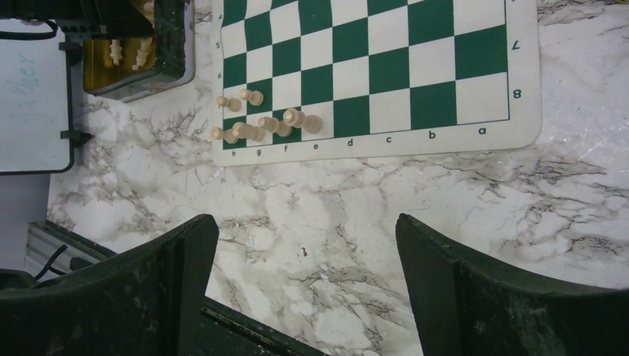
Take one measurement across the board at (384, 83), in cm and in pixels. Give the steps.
True span ≈ 33.5 cm
Edges: (213, 83), (540, 83)
Apparent span = 540 − 213 = 327 px
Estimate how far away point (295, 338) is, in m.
0.333
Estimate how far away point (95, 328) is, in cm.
6.9
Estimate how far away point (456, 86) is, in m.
0.260
